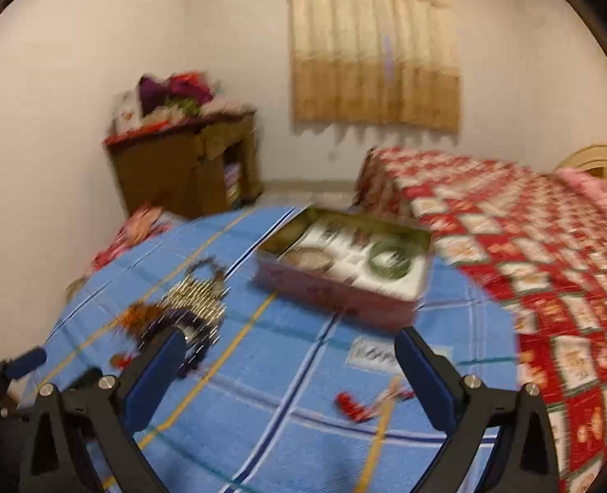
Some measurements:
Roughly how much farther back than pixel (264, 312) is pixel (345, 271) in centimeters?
5.0
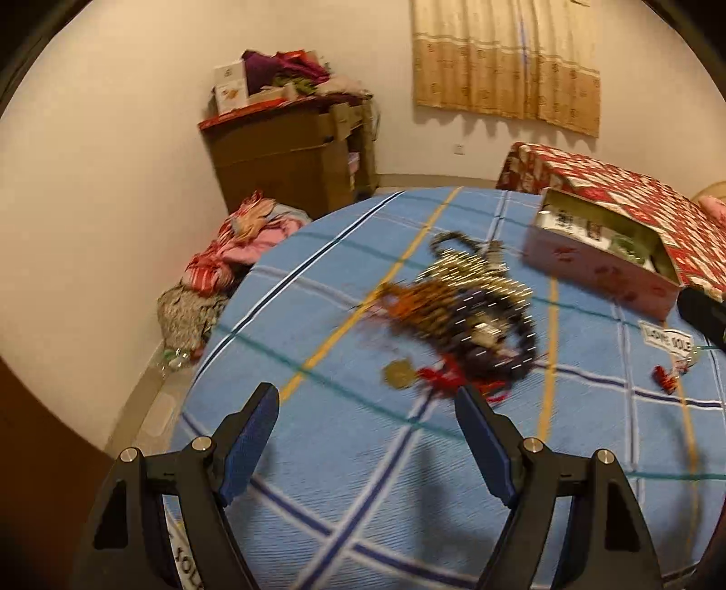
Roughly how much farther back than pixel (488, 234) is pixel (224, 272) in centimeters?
68.4
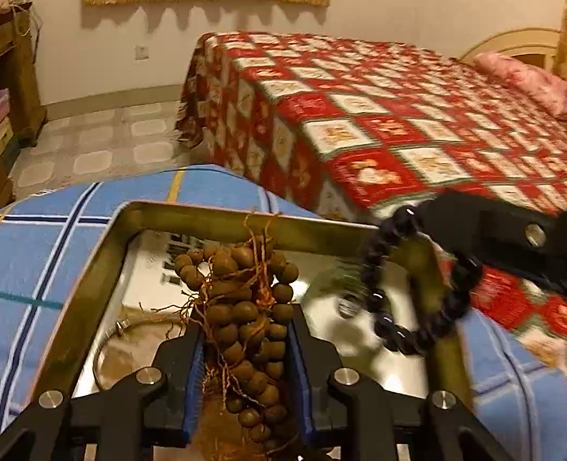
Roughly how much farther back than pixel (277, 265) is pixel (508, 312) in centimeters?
12.6
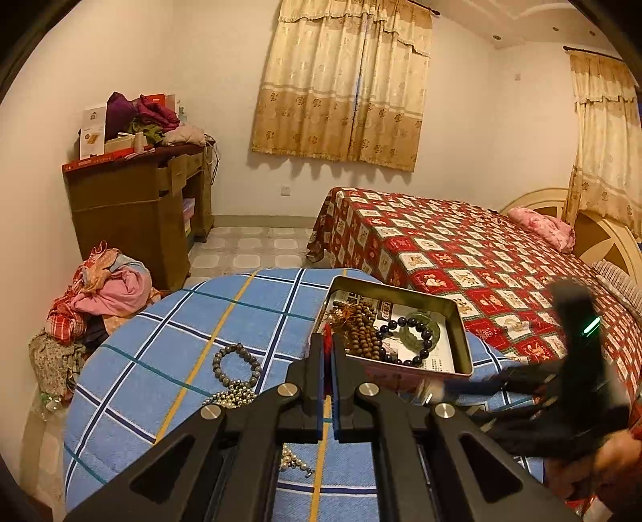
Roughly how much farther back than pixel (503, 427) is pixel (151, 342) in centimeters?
14.3
